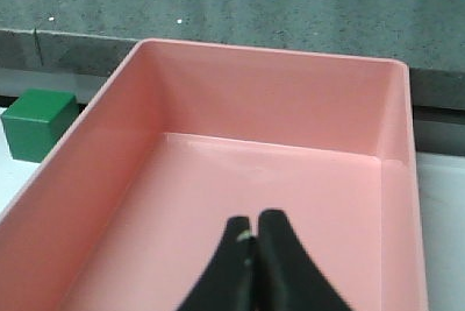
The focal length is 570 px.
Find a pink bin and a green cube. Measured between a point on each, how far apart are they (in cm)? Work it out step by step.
Pink bin: at (200, 134), depth: about 56.1 cm
Green cube: at (35, 122), depth: about 50.4 cm
Gap across the image: about 14.0 cm
Depth gap = 56.1 - 50.4 = 5.7 cm
Straight-line distance = sqrt(gap across the image^2 + depth gap^2) = sqrt(14.0^2 + 5.7^2) = 15.1 cm
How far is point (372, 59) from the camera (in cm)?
49.5
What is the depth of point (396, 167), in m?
0.44
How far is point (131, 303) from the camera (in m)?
0.40
